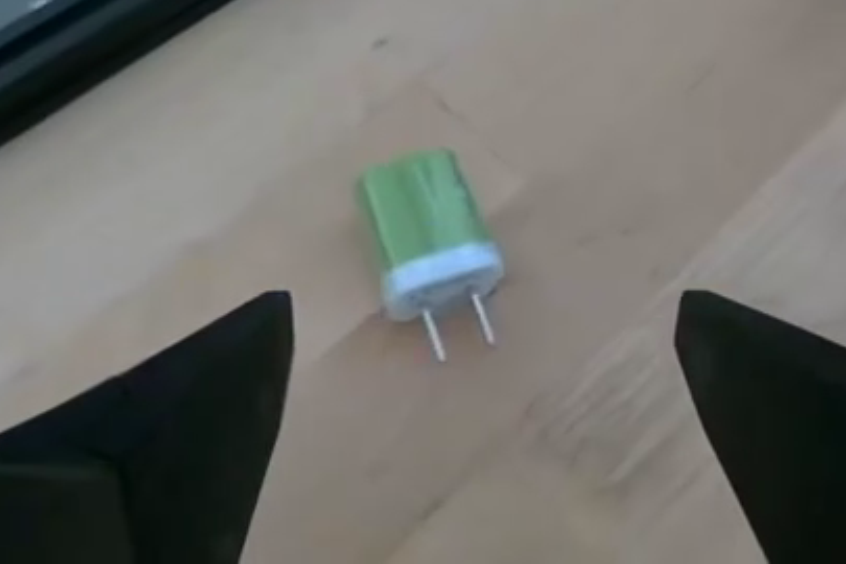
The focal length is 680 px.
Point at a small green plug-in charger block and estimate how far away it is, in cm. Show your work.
Position in the image: (439, 251)
Endpoints: (380, 268), (492, 241)
Apparent span = sqrt((492 - 380)^2 + (268 - 241)^2) = 115 px
True span ≈ 2.8 cm
Depth = focal length * true span / apparent span = 680 * 2.8 / 115 = 16.6 cm
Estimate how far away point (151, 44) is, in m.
0.21
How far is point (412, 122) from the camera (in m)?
0.21
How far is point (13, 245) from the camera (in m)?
0.19
